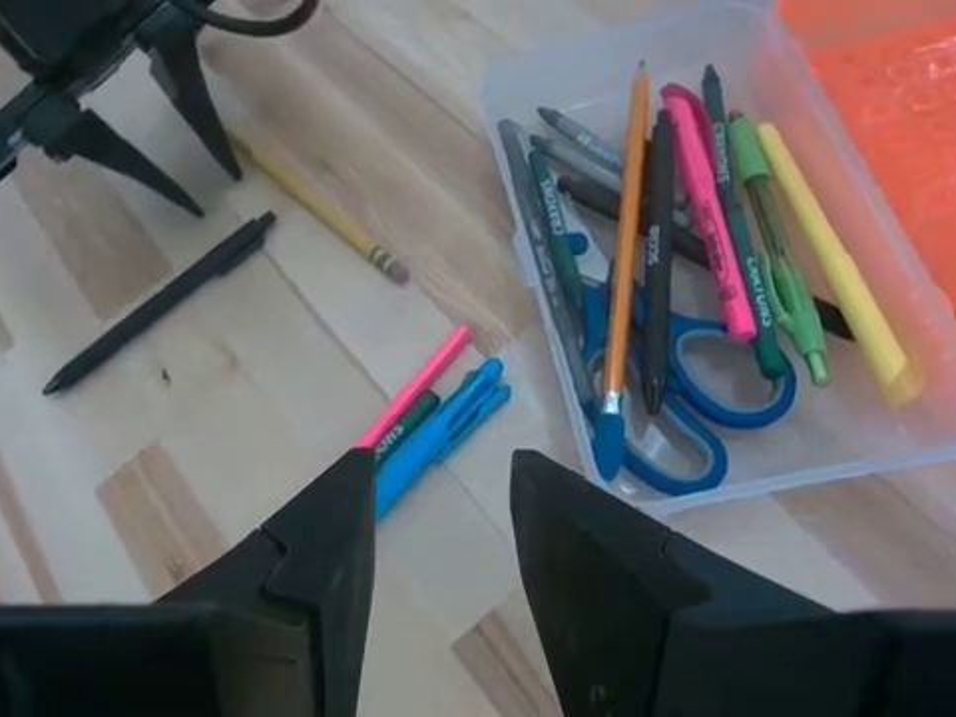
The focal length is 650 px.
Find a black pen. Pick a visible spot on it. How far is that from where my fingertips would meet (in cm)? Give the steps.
Where the fingertips would meet: pixel (445, 472), depth ≈ 10.9 cm
Black pen: pixel (245, 239), depth ≈ 33.0 cm
Ahead = object depth − fingertip depth = 33.0 − 10.9 = 22.1 cm
Right of the fingertips ≈ -8.0 cm
Down from the fingertips ≈ -8.1 cm
Distance = √(ahead² + right² + down²) = √(22.1² + (-8.0)² + (-8.1)²) = 24.9 cm
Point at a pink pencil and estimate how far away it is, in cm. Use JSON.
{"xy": [435, 367], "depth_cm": 28.6}
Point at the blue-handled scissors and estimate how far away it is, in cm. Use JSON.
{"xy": [692, 407], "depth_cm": 25.4}
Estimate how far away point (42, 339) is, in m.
0.338
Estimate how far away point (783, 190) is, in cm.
27.4
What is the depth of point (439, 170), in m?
0.331
